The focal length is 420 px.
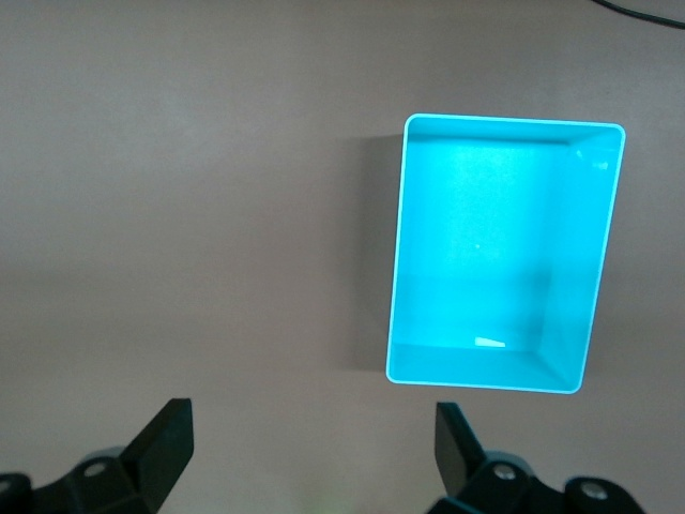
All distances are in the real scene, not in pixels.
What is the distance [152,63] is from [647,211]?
69.4cm

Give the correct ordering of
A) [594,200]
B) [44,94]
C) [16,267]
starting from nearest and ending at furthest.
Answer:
[594,200]
[44,94]
[16,267]

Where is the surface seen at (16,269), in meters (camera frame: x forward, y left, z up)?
(0.612, 0.490, -0.016)

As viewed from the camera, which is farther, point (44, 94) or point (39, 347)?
point (39, 347)

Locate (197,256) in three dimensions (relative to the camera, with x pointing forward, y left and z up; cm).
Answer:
(59.7, 21.3, 0.3)

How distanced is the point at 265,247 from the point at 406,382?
26.5cm

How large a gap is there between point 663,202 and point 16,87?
89.0 centimetres

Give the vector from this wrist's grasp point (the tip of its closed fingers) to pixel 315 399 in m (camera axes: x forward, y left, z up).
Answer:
(0.470, 0.035, -0.157)

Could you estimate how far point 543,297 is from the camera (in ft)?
1.926

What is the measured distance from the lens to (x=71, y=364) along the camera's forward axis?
63.9 centimetres

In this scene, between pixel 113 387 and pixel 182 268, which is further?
pixel 113 387

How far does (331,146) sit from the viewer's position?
559 mm

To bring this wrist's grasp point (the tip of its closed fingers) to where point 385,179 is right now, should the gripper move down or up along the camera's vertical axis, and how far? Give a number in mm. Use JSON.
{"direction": "up", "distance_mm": 168}

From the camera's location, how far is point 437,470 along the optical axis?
650mm

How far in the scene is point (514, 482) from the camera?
100 millimetres

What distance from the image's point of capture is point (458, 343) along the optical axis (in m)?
0.607

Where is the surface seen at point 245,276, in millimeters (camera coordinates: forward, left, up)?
(600, 144, -26)

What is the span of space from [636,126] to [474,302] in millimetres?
311

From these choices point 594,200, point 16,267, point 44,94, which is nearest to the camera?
point 594,200

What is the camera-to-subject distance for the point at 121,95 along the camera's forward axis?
556mm

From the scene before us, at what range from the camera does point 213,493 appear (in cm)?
67.5

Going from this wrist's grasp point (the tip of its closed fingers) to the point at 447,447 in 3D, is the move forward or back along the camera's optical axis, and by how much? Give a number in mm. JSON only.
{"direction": "back", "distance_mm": 35}

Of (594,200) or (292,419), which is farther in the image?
(292,419)

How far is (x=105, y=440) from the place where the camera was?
66.4cm

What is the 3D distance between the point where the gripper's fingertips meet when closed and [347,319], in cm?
44.3

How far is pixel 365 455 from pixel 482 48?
609 mm

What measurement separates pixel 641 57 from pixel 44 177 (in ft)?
2.681
